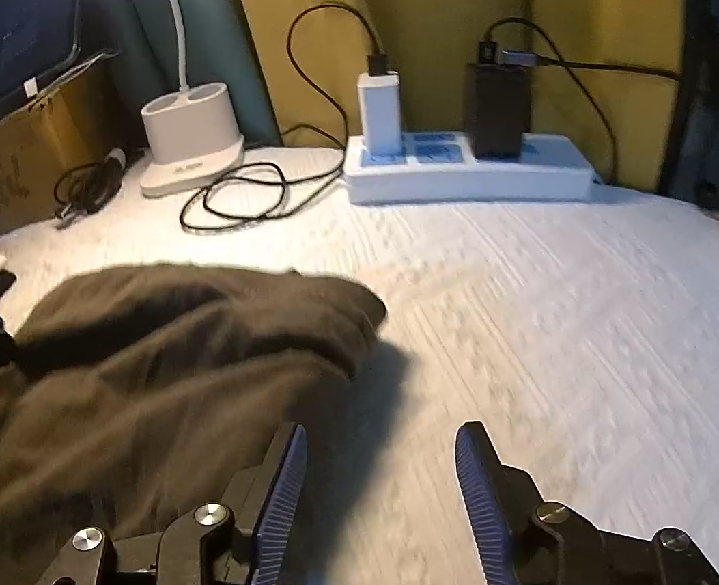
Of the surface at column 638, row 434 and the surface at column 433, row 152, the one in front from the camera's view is the surface at column 638, row 434.
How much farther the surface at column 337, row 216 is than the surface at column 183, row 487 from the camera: 16.8 cm.
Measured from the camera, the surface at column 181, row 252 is 29.0 cm away.
